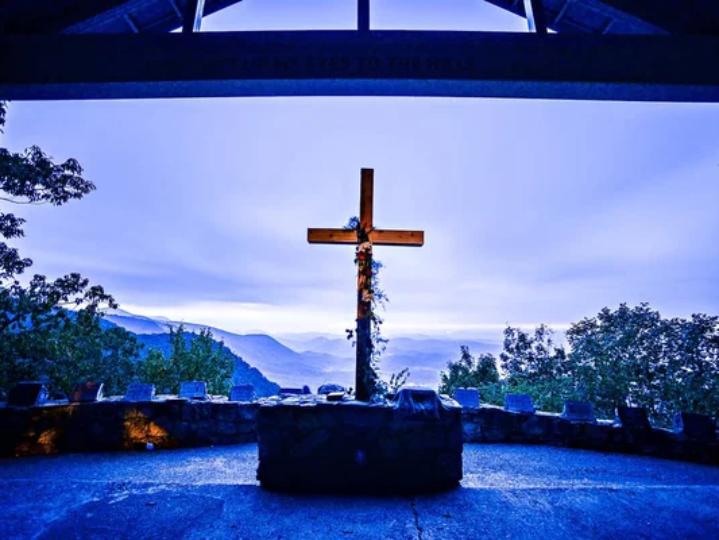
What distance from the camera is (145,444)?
421 centimetres

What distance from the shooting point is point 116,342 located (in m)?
9.93

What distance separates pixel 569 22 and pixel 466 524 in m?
3.48

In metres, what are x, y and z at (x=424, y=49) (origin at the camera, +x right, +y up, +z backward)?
(0.43, 1.45, -2.27)

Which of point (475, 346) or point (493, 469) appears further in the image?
point (475, 346)

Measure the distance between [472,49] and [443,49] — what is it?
0.20m

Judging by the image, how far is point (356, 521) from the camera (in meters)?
2.14

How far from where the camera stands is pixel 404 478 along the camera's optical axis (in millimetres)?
2631

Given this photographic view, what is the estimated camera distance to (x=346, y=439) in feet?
8.79

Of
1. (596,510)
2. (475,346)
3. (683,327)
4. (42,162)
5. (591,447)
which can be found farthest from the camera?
(475,346)

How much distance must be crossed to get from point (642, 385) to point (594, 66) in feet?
30.5

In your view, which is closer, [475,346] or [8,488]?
[8,488]

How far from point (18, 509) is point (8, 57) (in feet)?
9.67

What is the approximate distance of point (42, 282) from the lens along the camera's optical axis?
18.9 ft

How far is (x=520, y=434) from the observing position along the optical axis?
460cm

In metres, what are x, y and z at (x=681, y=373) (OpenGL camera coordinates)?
(7.41, -2.37, -7.92)

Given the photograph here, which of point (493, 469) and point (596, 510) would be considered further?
point (493, 469)

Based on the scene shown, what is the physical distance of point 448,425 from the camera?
2.72m

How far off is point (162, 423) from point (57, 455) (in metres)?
1.07

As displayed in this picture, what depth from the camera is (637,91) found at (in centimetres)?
226

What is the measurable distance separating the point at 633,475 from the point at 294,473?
127 inches

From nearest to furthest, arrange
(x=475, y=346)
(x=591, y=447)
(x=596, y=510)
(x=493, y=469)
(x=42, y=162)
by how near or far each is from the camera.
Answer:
(x=596, y=510), (x=493, y=469), (x=591, y=447), (x=42, y=162), (x=475, y=346)

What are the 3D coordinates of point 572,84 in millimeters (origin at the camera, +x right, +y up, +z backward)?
(1389, 1207, -2249)
